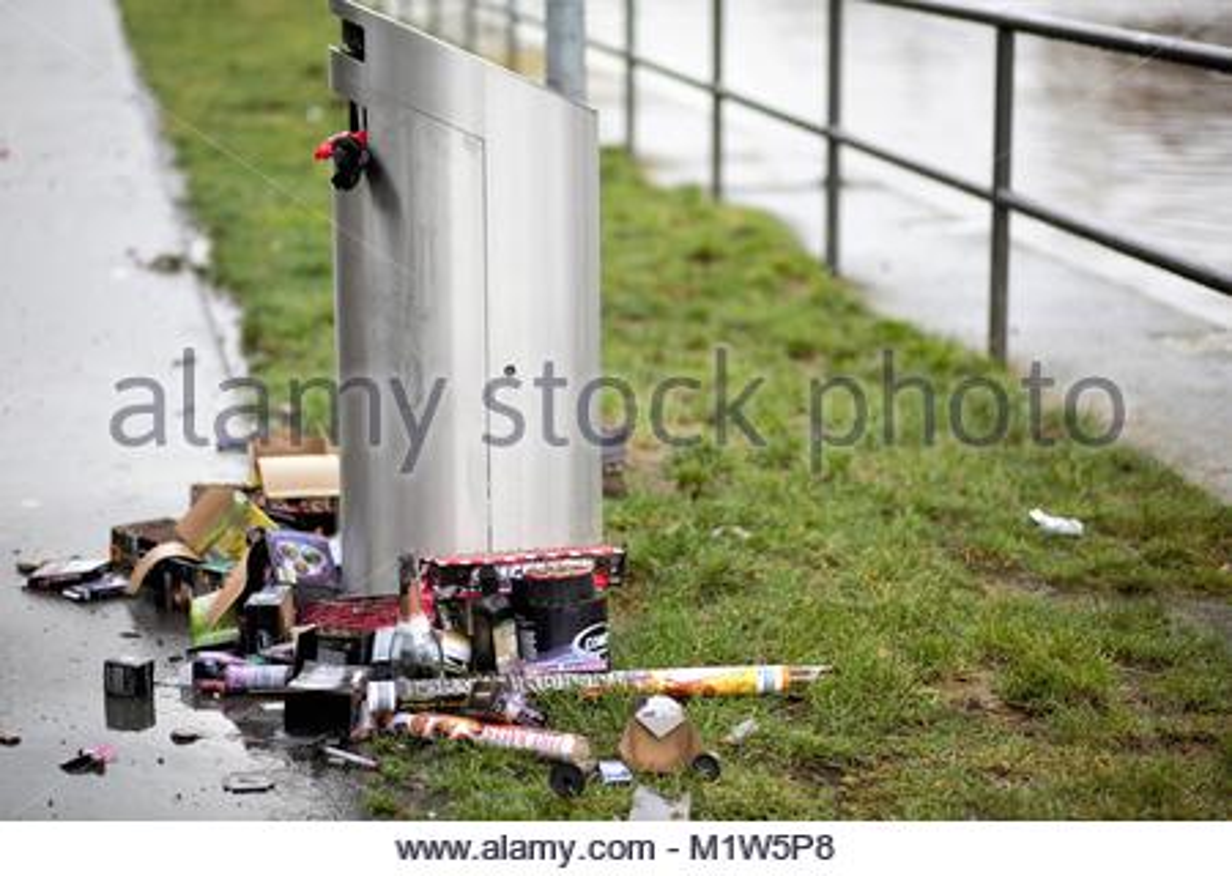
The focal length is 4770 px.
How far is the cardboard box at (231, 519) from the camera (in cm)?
1193.0
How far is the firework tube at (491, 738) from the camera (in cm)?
937.5
